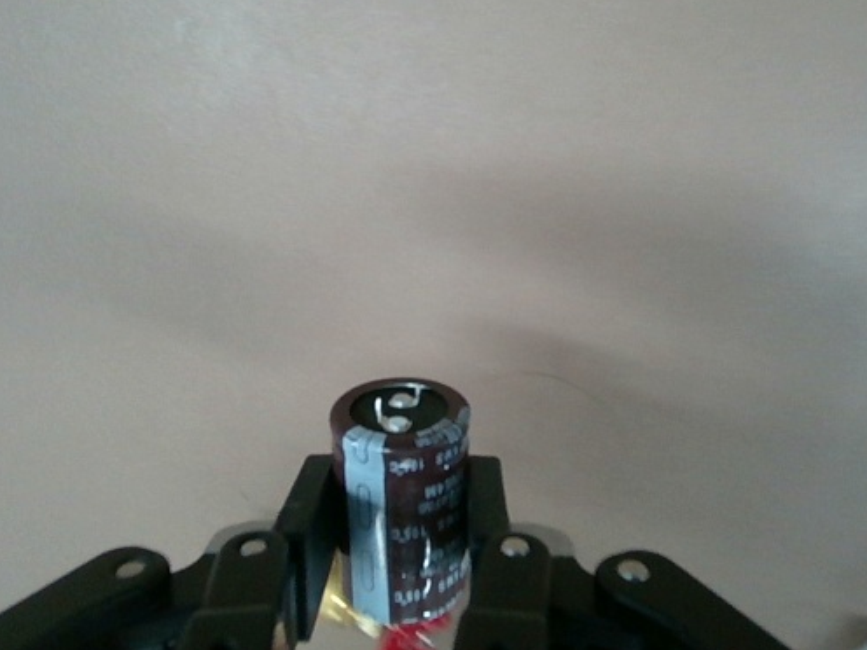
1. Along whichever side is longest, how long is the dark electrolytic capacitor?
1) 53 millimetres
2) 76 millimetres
1) 53 millimetres
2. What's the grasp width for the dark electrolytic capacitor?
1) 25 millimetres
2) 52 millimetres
1) 25 millimetres
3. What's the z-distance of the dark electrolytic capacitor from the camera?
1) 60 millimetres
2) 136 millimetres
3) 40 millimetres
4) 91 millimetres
2) 136 millimetres
